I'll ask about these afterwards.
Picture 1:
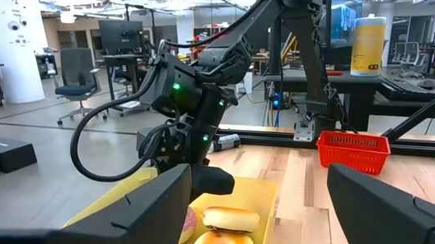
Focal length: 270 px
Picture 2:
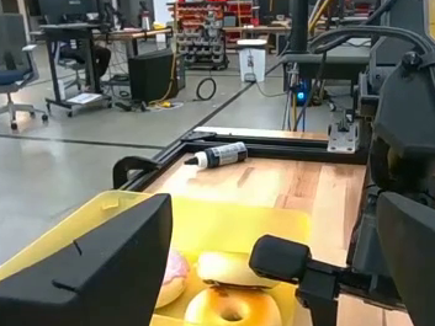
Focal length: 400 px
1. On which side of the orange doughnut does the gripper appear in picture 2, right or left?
right
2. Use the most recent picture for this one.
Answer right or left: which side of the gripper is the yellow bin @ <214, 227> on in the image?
left
